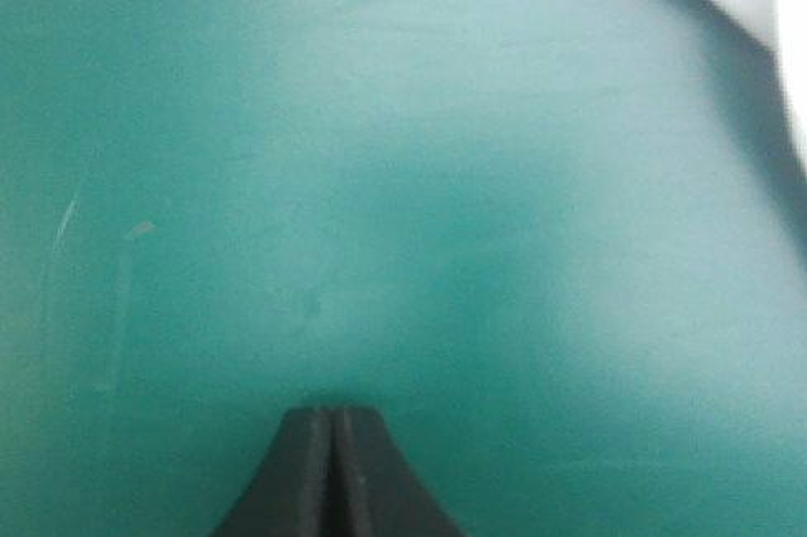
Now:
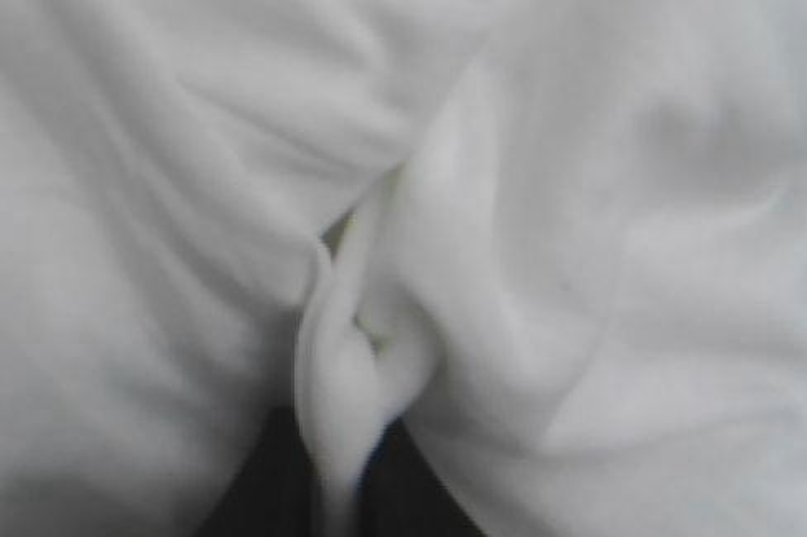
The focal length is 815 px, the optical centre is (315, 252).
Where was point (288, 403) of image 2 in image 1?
moved
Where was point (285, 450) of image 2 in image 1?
on the gripper
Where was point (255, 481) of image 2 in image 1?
on the gripper
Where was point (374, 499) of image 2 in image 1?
on the gripper
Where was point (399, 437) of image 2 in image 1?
on the gripper
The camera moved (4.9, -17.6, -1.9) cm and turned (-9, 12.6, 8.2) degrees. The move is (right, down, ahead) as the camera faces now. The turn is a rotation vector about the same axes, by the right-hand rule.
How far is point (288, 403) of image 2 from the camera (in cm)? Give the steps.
Same point in image 1: it moved, so can't triangulate
Depth by eye ≈ 10.9 cm
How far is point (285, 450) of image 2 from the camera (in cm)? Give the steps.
Same point in image 1: it moves with the camera, so can't triangulate
Depth by eye ≈ 10.3 cm
